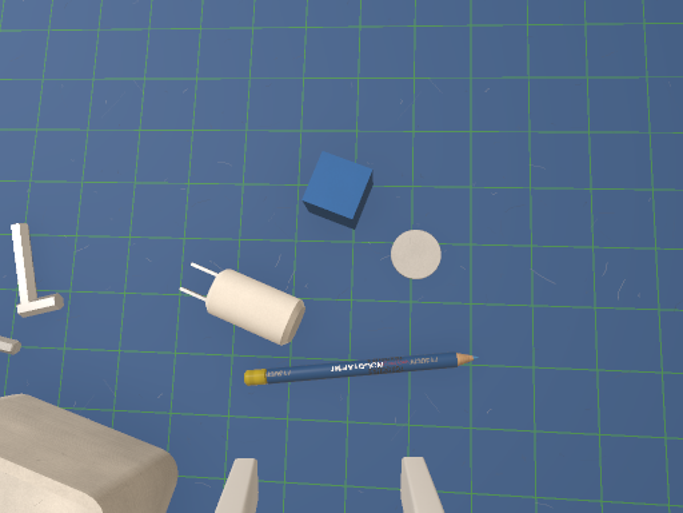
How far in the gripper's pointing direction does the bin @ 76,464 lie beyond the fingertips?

Approx. 1.6 in

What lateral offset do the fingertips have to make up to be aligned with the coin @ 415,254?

Right by 1.7 in

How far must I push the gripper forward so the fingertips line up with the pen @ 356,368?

Approx. 3.2 in

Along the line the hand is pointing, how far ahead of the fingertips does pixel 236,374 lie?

Approx. 3.6 in

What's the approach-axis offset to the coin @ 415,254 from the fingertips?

Approx. 4.1 in

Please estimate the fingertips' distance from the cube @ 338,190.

Approx. 4.8 in

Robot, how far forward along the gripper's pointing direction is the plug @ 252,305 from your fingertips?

Approx. 3.2 in

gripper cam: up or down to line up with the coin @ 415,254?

Up

